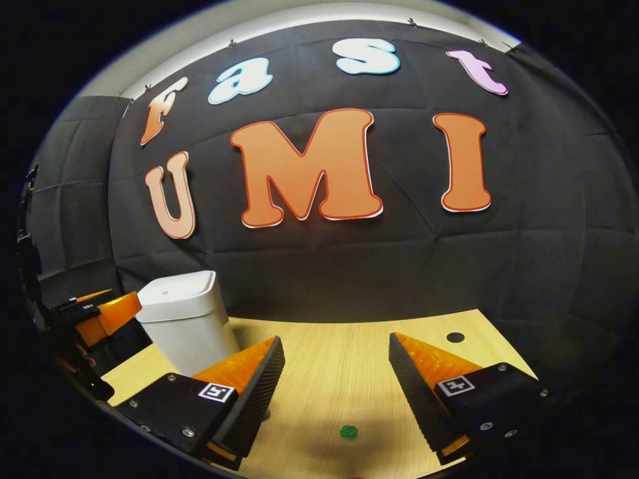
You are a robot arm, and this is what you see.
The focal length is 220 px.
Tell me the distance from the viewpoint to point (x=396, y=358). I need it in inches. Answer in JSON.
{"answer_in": 4.6}
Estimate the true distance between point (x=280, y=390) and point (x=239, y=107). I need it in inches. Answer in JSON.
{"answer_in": 31.9}
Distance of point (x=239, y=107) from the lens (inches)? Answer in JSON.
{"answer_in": 18.1}
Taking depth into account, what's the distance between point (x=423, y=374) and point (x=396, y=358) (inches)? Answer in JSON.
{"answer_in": 1.6}
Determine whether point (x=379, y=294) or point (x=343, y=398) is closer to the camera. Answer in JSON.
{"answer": "point (x=343, y=398)"}
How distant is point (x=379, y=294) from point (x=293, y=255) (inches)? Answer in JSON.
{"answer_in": 10.3}
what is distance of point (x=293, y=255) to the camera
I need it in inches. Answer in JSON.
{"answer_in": 21.7}
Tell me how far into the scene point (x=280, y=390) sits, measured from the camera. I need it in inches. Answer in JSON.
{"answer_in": 13.6}
